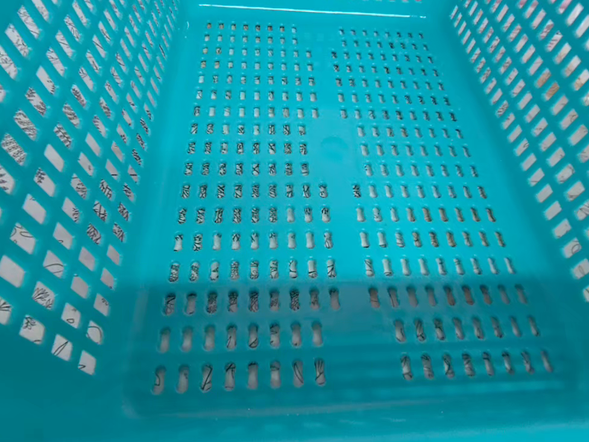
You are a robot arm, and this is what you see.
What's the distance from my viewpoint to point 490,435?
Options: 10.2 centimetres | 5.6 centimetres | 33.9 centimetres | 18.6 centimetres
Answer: 5.6 centimetres
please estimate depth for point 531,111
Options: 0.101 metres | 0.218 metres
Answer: 0.218 metres
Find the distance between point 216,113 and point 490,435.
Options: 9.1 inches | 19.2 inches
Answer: 9.1 inches
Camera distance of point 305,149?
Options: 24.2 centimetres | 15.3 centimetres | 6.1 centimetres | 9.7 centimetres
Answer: 24.2 centimetres
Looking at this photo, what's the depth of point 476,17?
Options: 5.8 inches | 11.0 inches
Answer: 11.0 inches
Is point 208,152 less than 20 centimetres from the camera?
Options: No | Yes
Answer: No
